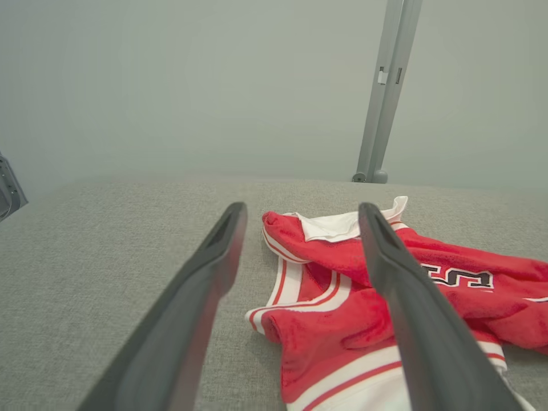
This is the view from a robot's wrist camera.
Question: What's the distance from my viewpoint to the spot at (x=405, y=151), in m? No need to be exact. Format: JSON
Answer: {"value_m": 0.70}

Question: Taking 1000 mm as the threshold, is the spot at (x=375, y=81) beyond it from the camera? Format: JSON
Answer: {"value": false}

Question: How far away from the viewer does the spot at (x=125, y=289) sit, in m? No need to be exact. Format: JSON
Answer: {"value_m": 0.25}

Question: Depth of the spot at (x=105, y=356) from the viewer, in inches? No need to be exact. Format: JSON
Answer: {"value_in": 8}

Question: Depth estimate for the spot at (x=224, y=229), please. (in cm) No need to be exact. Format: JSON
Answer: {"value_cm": 9}

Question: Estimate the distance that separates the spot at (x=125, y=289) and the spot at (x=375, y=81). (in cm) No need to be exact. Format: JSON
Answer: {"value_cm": 62}

